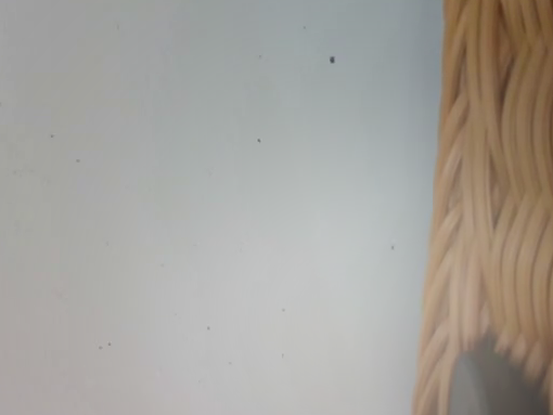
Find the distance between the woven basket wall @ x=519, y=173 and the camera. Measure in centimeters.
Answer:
14.2
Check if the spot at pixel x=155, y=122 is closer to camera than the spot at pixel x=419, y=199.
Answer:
yes
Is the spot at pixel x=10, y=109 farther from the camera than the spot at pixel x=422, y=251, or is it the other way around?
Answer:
spot at pixel x=422, y=251
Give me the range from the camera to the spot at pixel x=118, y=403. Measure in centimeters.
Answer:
19.3
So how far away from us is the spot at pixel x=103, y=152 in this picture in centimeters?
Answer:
19.4
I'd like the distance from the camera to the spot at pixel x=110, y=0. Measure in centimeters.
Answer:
19.7
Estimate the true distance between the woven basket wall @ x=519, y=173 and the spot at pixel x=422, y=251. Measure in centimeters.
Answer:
11.1
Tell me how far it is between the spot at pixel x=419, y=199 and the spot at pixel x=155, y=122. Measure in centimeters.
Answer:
10.5
